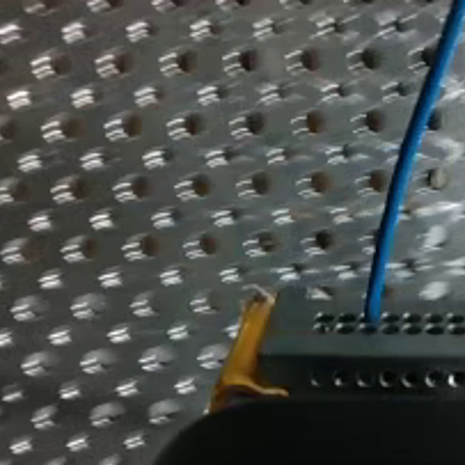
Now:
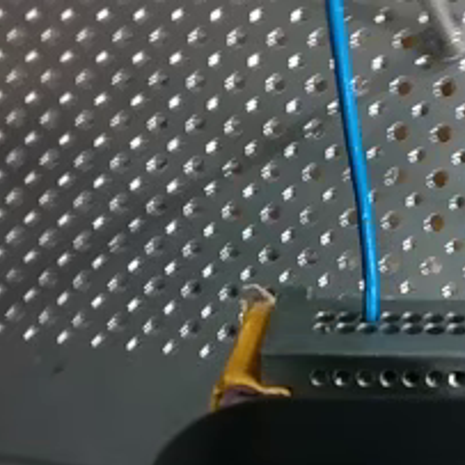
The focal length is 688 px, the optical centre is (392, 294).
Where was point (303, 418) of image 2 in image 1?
on the gripper
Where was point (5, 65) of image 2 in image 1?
out of view
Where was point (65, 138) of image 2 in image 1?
out of view
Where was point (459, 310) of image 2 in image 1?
on the gripper
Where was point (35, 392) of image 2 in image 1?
out of view
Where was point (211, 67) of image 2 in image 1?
out of view
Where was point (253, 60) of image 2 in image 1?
out of view
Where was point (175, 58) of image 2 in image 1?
out of view
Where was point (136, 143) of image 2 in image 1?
out of view
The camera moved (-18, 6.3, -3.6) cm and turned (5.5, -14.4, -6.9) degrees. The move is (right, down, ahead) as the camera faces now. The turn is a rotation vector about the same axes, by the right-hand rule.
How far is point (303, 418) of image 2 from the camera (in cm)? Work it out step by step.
In image 1: it moves with the camera, so can't triangulate
Estimated depth ~ 8.5 cm
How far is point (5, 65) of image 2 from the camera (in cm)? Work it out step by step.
In image 1: out of view, so can't triangulate
Estimated depth ~ 37.4 cm
